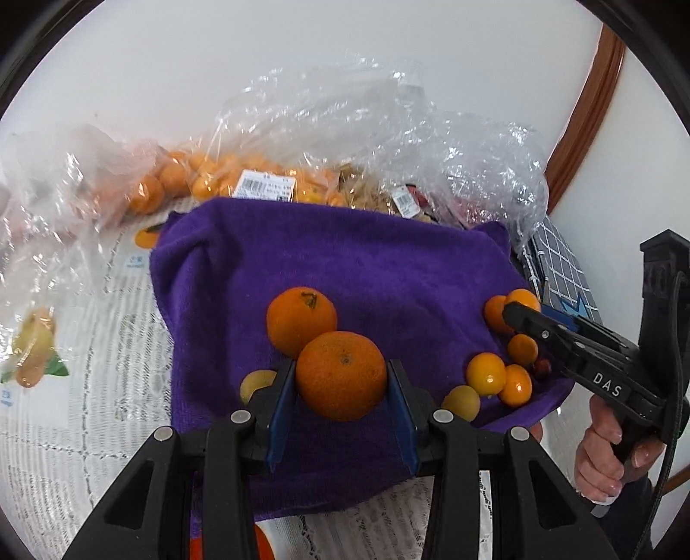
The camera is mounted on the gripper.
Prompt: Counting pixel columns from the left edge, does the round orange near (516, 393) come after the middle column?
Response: yes

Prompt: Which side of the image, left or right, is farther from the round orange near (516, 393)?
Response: left

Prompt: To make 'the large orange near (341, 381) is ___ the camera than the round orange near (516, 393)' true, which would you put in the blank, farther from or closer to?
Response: closer to

